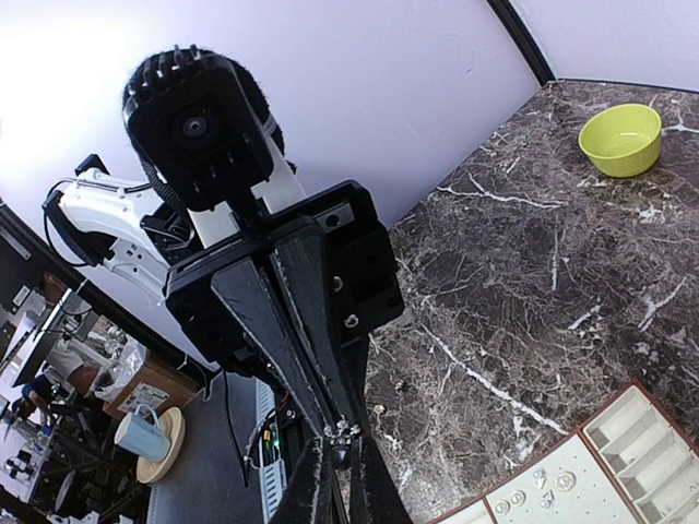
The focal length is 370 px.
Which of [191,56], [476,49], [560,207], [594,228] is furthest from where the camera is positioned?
[476,49]

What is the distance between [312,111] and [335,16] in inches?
7.18

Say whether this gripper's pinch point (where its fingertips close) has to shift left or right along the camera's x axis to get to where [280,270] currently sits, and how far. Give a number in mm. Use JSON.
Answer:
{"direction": "left", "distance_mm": 22}

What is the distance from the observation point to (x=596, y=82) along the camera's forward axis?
51.0 cm

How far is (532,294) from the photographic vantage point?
0.371 meters

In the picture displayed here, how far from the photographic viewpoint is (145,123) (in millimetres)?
96

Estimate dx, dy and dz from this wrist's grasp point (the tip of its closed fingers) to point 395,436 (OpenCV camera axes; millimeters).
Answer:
(61, 137, 281)

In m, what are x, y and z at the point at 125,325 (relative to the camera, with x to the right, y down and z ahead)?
(-0.452, 0.133, 0.694)

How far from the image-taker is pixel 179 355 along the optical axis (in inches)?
29.85

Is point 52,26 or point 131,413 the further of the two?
point 131,413

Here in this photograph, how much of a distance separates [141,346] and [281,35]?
0.707 meters

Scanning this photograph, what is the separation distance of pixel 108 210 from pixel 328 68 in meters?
0.459

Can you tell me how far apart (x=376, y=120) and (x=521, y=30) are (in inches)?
14.86

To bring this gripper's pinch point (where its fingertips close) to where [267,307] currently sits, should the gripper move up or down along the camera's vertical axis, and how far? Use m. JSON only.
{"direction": "up", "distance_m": 0.037}

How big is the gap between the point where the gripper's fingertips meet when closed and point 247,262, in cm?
7.7

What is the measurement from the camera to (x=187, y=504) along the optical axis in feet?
1.717

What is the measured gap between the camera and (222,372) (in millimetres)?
776

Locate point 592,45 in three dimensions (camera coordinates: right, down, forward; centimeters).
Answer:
(44.7, -38.4, 47.8)

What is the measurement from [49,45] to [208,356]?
69.5 cm

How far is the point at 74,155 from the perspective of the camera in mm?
547

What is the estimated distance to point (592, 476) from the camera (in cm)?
19.3

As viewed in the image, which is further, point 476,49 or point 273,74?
point 476,49

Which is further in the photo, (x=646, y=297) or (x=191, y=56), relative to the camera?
(x=646, y=297)

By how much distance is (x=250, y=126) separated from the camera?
4.43 inches

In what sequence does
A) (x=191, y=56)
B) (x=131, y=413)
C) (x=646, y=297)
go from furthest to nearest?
(x=131, y=413)
(x=646, y=297)
(x=191, y=56)

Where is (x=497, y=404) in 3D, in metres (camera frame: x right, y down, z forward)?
(0.150, 0.135, 0.317)

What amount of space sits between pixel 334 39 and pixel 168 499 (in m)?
0.909
